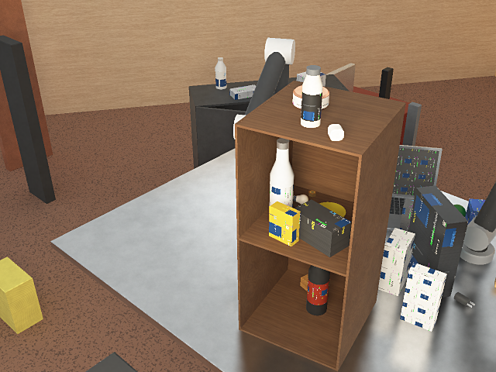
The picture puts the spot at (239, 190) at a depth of 1.4 metres.
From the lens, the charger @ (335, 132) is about 1.2 metres away.
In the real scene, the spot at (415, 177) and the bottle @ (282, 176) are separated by 0.9 metres, point to point.
